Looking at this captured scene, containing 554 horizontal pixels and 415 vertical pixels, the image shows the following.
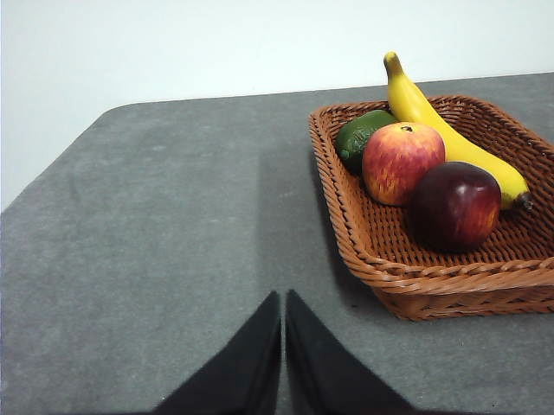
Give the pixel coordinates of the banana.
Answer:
(446, 138)

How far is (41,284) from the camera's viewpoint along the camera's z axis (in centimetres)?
30.9

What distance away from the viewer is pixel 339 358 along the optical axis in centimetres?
8.2

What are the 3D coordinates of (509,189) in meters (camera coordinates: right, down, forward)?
(0.175, -0.014, 0.307)

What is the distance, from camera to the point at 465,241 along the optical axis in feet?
0.908

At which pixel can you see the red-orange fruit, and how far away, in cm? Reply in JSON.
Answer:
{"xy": [402, 162], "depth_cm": 31.9}

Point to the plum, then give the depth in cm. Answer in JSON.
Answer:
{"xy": [454, 206], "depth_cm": 26.7}

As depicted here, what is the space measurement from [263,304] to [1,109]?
0.776 metres

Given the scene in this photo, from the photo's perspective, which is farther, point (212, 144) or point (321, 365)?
point (212, 144)

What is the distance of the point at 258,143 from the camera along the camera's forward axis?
52.4cm

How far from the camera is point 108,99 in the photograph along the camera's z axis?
693mm

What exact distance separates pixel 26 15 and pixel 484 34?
751 mm

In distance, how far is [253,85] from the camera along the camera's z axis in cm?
69.9

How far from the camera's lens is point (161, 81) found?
0.682m

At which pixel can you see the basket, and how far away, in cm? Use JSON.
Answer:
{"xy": [363, 246], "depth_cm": 23.2}

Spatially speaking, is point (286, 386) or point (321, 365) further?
point (286, 386)

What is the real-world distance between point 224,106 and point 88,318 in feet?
1.527

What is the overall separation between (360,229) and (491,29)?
0.586m

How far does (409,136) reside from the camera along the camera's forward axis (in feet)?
1.063

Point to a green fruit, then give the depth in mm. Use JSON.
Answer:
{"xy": [362, 135], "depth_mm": 383}

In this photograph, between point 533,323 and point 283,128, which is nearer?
point 533,323

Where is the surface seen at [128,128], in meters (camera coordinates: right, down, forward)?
(-0.237, -0.122, 0.603)
